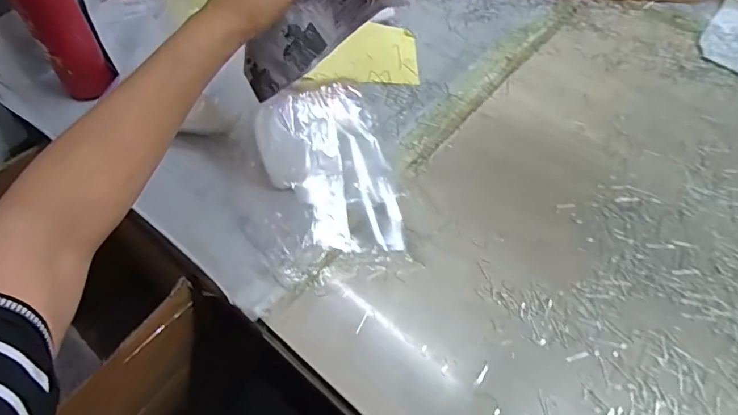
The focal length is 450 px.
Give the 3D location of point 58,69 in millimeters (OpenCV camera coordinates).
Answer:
(-411, -183, 548)

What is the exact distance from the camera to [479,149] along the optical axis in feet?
1.95

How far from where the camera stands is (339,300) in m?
0.47

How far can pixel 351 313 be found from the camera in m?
0.46

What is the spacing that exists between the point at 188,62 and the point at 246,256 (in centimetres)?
21.9

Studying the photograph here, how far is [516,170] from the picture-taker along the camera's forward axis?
57.9cm

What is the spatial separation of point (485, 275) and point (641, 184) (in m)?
0.25

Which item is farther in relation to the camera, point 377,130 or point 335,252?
point 377,130

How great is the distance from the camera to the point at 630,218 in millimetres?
550

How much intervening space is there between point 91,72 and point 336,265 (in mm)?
451

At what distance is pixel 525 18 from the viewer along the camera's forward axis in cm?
76.5

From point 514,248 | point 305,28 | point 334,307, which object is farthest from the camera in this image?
point 514,248

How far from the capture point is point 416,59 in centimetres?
69.1

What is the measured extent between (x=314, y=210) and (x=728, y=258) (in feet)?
1.51

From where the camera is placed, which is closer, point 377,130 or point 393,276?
point 393,276

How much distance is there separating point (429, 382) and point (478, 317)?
8.4 cm

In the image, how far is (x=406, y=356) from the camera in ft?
1.46

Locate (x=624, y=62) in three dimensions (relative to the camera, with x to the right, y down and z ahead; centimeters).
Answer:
(38.9, -22.4, 71.9)

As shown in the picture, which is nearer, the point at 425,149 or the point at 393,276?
the point at 393,276

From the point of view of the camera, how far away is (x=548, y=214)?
54.6 centimetres

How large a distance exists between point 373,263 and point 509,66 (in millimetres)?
402

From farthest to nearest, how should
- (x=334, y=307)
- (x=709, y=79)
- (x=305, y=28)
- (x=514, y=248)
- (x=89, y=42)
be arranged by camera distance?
(x=709, y=79)
(x=89, y=42)
(x=514, y=248)
(x=334, y=307)
(x=305, y=28)

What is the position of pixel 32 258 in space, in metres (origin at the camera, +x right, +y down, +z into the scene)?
(-0.221, 0.033, 0.274)
